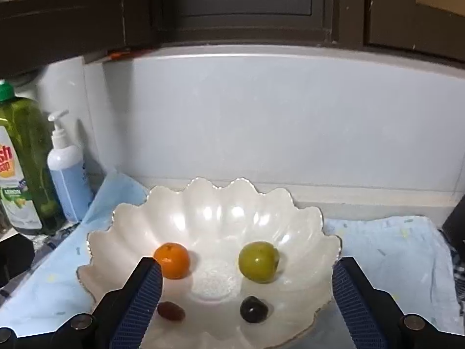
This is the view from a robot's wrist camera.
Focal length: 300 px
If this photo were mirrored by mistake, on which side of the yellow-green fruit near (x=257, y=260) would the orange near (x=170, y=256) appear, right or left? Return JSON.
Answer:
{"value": "right"}
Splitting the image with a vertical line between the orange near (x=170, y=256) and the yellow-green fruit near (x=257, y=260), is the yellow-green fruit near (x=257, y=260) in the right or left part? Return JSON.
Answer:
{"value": "right"}
